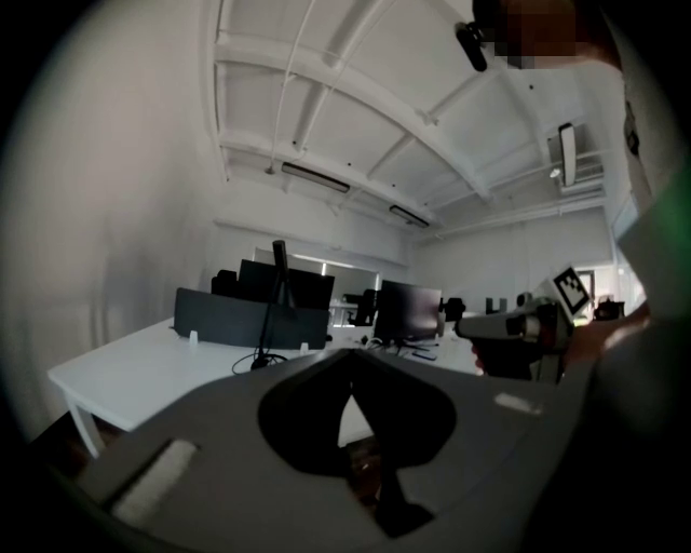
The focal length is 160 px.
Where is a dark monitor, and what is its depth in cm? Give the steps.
Position in the image: (408, 310)
Edges: (403, 339), (410, 285)
Apparent size = √((410 − 403)² + (339 − 285)²) = 54 px
Actual size ≈ 37.2 cm
Distance from the camera = focal length × actual size ÷ apparent size = 160 × 37.2 ÷ 54 = 110.2 cm
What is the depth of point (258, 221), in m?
3.288
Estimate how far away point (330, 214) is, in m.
4.149
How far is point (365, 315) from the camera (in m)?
3.473
